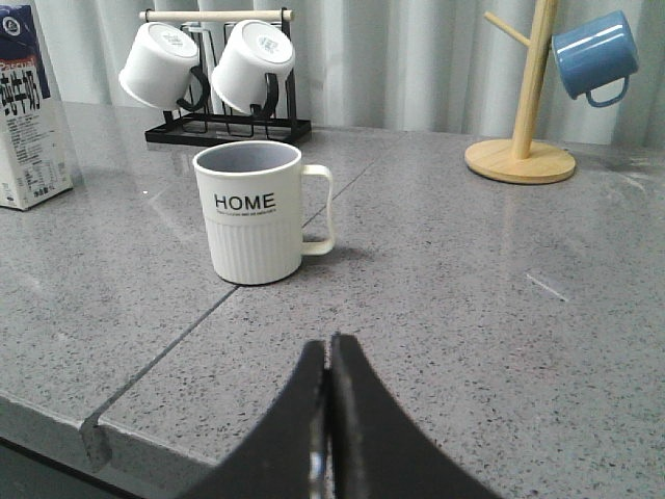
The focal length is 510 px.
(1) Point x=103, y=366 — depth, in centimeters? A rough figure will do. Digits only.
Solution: 33
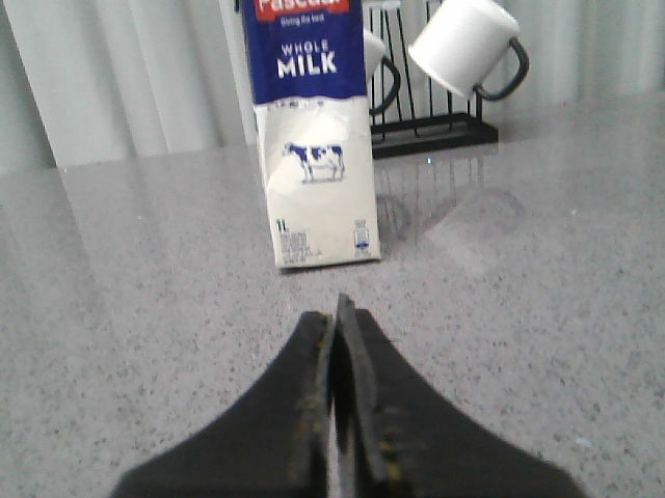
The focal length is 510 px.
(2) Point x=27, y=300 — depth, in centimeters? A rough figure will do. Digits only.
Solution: 37
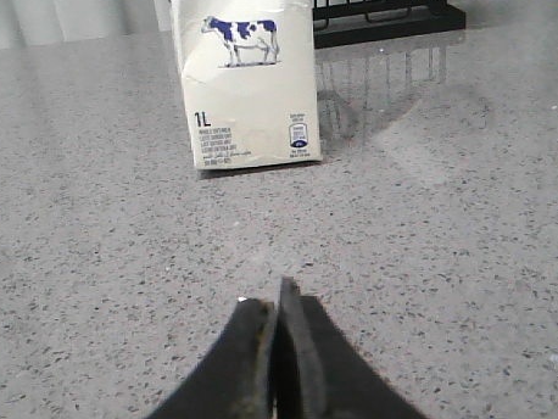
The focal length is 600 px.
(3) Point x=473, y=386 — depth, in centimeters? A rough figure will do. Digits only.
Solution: 19
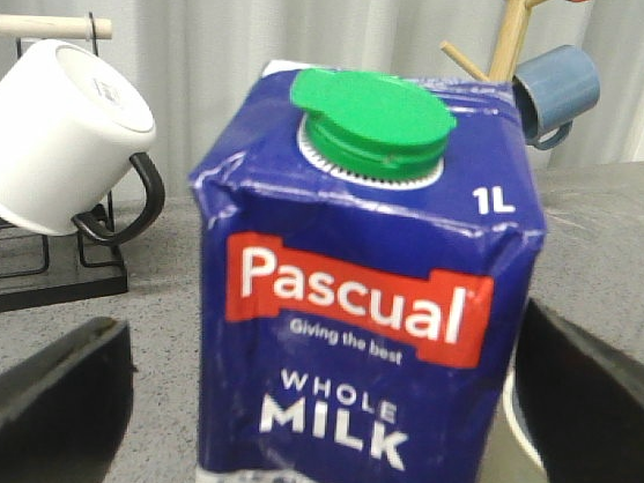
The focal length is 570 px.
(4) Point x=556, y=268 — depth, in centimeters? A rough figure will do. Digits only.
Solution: 50
